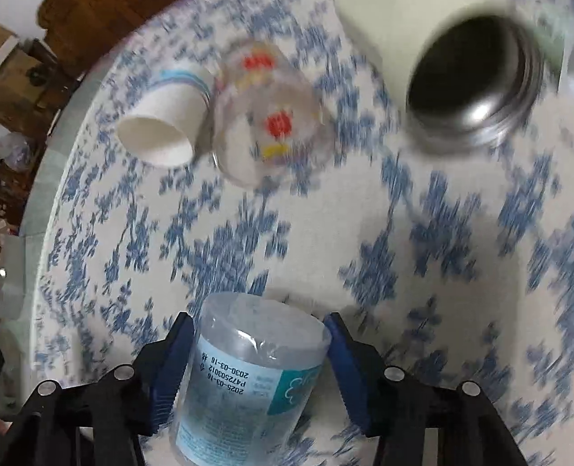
Distance of point [253, 359] from camera < 20 centimetres?
Yes.
does point [306, 389] sit closer to the lens than point [95, 216] does
Yes.
Depth-wise, point [291, 408] or point [370, 272]: which comes first?
Point [291, 408].
Find the depth of point [383, 155].
15.5 centimetres.
Quick one: depth of point [460, 280]?
11.8 centimetres.
What's the spatial distance between point [291, 408] and point [306, 389]?
1.0 centimetres.
